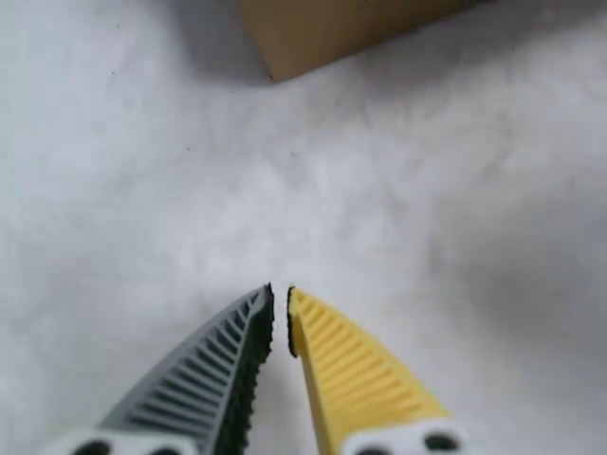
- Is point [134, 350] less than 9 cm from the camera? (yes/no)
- no
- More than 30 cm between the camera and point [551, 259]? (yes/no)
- no
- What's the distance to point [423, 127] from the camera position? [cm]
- 16.1 cm
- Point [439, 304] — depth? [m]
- 0.144 m
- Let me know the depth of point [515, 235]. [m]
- 0.145 m
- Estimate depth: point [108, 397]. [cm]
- 15.9 cm
